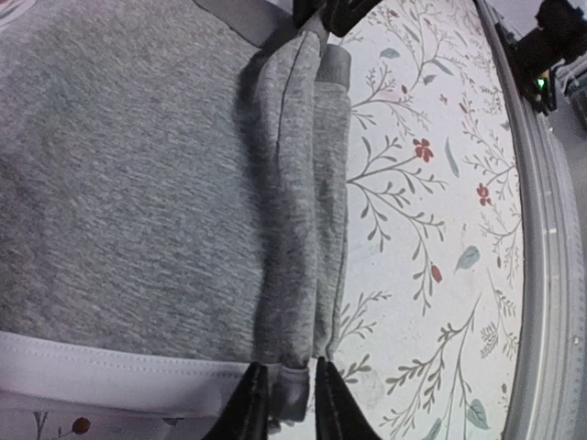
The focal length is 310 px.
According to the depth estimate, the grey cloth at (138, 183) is 10 centimeters from the camera.
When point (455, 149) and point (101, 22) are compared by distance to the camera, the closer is point (101, 22).
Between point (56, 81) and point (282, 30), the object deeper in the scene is point (282, 30).
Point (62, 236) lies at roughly 9 centimeters from the camera.
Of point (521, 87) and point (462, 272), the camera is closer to point (462, 272).
